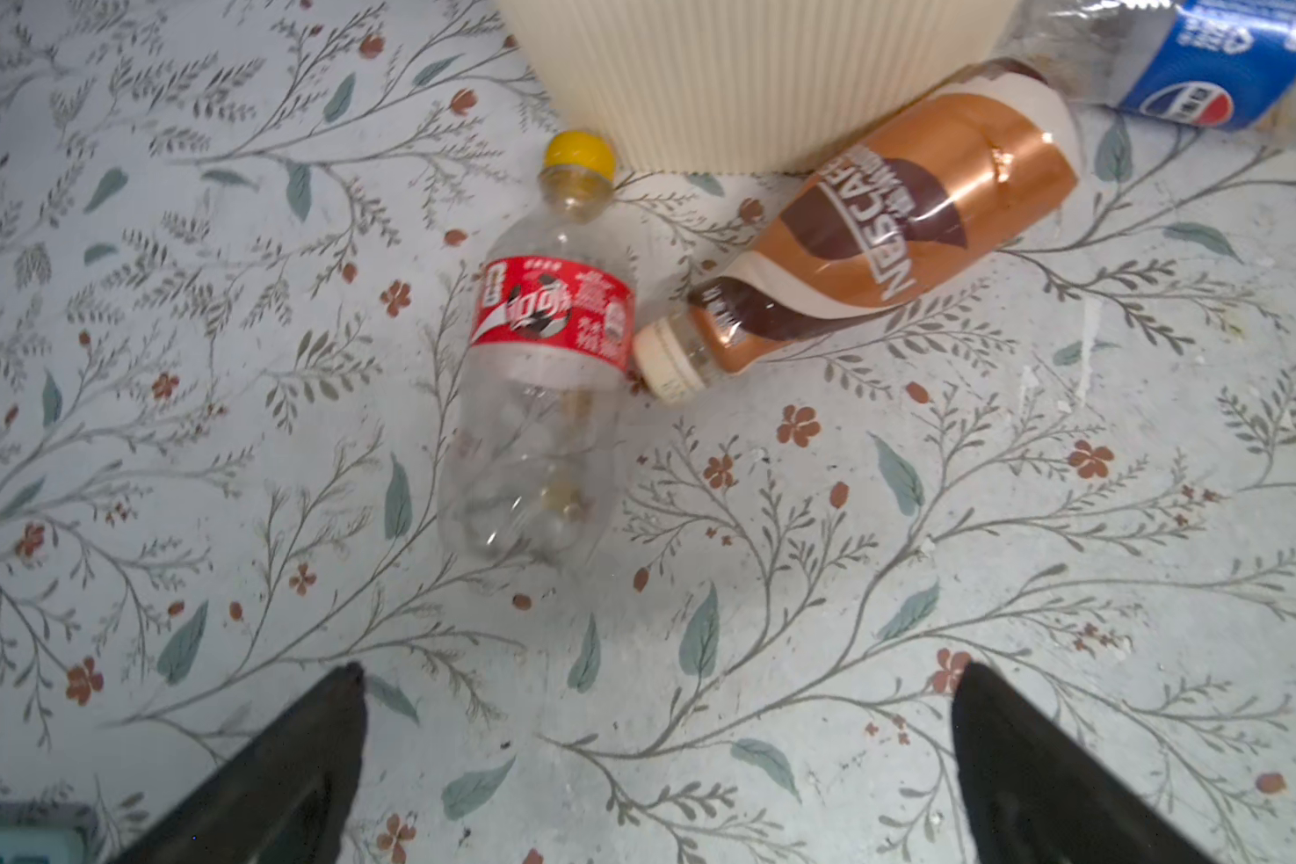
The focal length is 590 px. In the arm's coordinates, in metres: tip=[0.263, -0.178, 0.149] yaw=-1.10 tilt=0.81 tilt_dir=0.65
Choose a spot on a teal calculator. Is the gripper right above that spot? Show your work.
Teal calculator: pixel (54, 851)
Going straight down, the gripper lands at: (715, 631)
Offset right in the picture ~ -0.262 m
Offset up in the picture ~ -0.075 m
Picture right, in the arm's axes = (cos(yaw), sin(yaw)) = (cos(-1.10), sin(-1.10)) = (0.454, -0.891)
Picture up, in the arm's axes = (-sin(yaw), cos(yaw)) = (0.891, 0.454)
Move = offset right * picture right + offset up * picture up = -0.262 * (0.454, -0.891) + (-0.075) * (0.891, 0.454) = (-0.186, 0.199) m
New position = tip + move = (0.263, -0.178) + (-0.186, 0.199) = (0.077, 0.021) m
Length of the move = sqrt((-0.186)**2 + 0.199**2) = 0.272 m
Lined up (within 0.02 m)? 0.272 >= 0.02, so no
